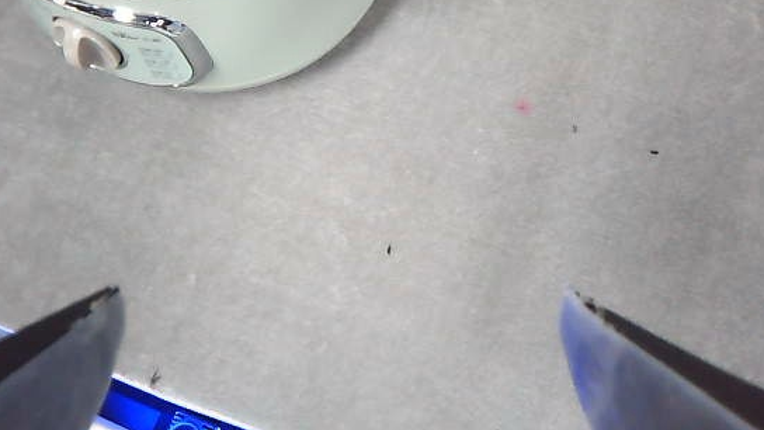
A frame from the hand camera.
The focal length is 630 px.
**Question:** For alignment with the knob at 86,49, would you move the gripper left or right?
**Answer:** Left, that's it.

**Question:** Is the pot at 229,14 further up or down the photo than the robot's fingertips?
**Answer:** In the photo, the pot at 229,14 appears further up.

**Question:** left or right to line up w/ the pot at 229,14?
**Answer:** Left, judging by the image.

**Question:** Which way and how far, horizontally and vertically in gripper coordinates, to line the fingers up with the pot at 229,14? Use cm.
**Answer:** Move the gripper 6.5 cm left and 3.4 cm up.

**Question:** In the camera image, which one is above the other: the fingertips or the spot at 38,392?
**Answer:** In the camera image, the fingertips are above the spot at 38,392.

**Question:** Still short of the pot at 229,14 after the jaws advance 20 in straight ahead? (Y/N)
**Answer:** N

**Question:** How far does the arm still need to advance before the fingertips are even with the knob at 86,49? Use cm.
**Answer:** Still 23.4 cm.

